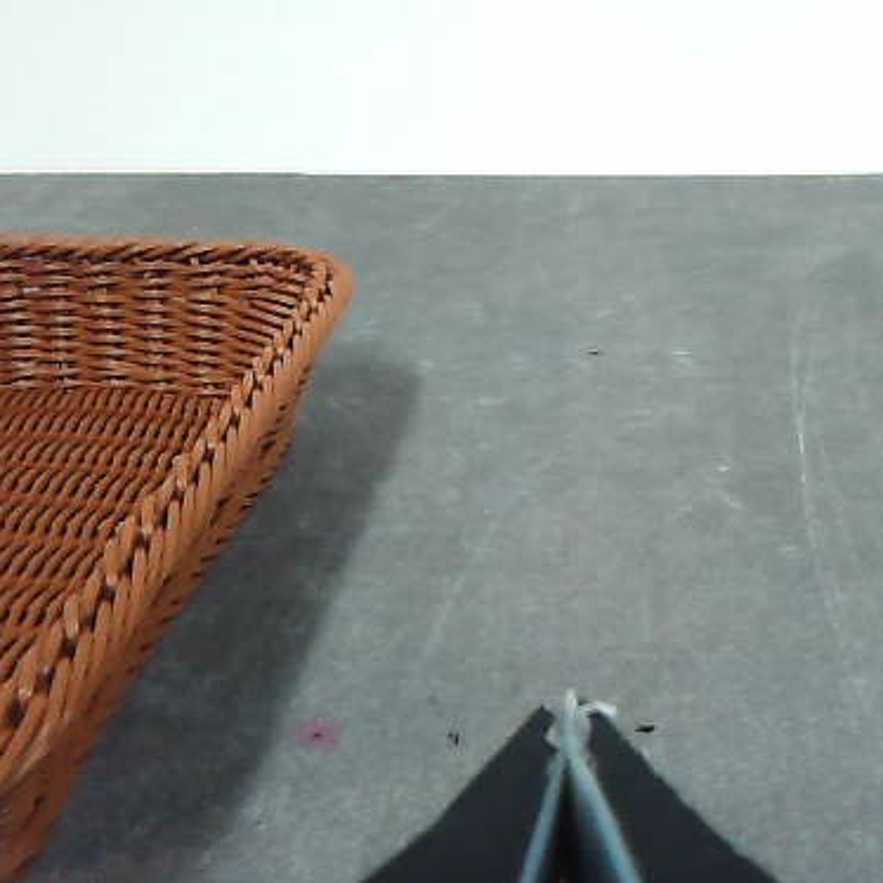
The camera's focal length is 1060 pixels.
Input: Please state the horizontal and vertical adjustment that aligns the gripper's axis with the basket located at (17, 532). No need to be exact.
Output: Left: 0.18 meters, down: 0.05 meters
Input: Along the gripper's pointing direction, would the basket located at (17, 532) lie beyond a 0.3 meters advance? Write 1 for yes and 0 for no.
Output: 0
